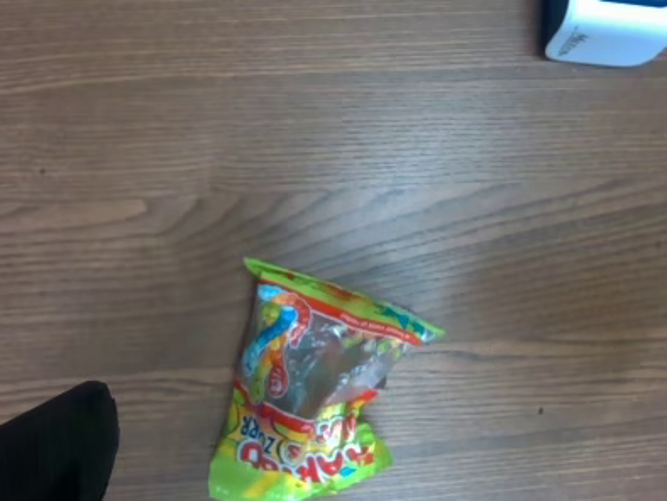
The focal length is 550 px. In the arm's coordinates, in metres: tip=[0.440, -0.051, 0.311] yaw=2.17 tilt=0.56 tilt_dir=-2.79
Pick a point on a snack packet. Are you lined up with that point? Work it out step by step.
Snack packet: pixel (330, 337)
Going straight down, the gripper lands at: (335, 302)
Gap right in the picture ≈ -0.004 m
Gap up in the picture ≈ -0.023 m
Picture right, in the arm's axes = (cos(yaw), sin(yaw)) = (cos(2.17), sin(2.17)) = (-0.564, 0.826)
Picture up, in the arm's axes = (-sin(yaw), cos(yaw)) = (-0.826, -0.564)
Move = gap right · picture right + gap up · picture up = -0.004 · (-0.564, 0.826) + (-0.023) · (-0.826, -0.564) = (0.021, 0.010) m
Target = tip + move = (0.440, -0.051) + (0.021, 0.010) = (0.461, -0.041) m
Length of the move = √(0.021² + 0.010²) = 0.023 m
Lined up (within 0.02 m)? 0.023 ≥ 0.02, so no
